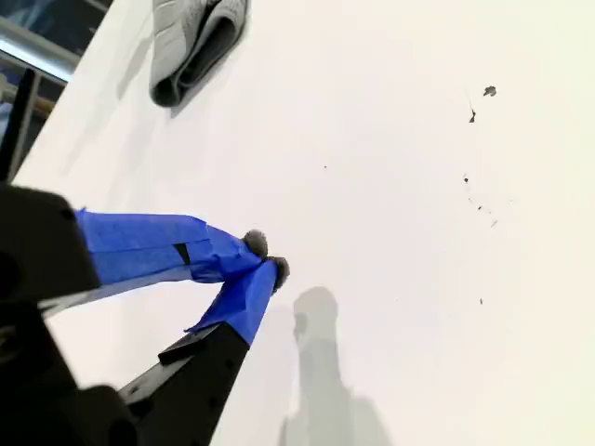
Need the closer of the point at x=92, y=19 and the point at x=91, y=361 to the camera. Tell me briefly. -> The point at x=91, y=361 is closest.
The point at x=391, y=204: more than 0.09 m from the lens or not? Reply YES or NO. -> YES
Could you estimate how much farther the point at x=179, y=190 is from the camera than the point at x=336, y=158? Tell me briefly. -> It's 0.091 m deeper.
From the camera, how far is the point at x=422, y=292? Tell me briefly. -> That's 0.123 m.
